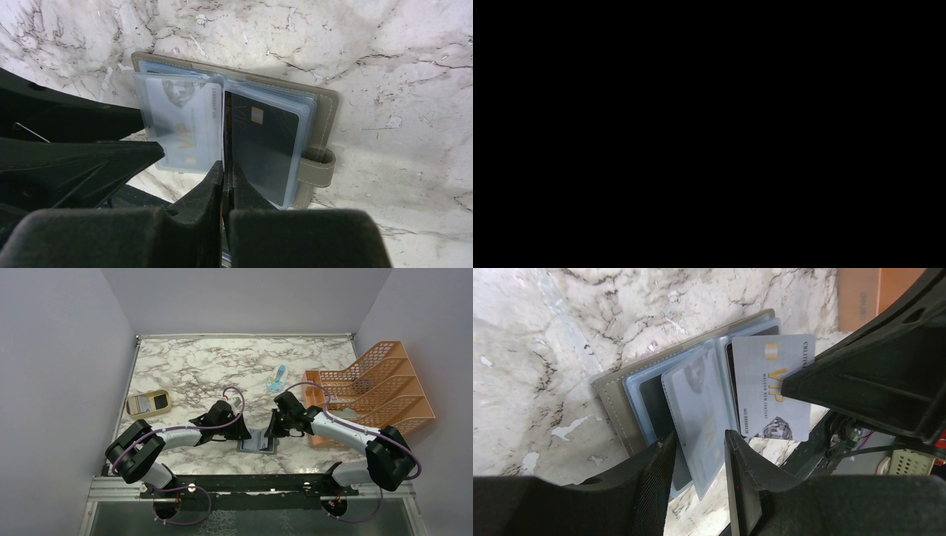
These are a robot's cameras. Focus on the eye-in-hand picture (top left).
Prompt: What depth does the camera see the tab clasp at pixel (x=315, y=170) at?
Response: 0.15 metres

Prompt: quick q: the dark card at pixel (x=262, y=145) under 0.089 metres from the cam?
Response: No

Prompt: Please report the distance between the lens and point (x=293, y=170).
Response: 0.16 metres

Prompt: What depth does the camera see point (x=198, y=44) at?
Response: 0.16 metres

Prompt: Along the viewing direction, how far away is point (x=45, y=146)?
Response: 0.14 metres

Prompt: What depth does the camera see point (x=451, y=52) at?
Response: 0.11 metres

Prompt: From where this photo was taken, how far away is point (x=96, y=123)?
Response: 0.18 metres

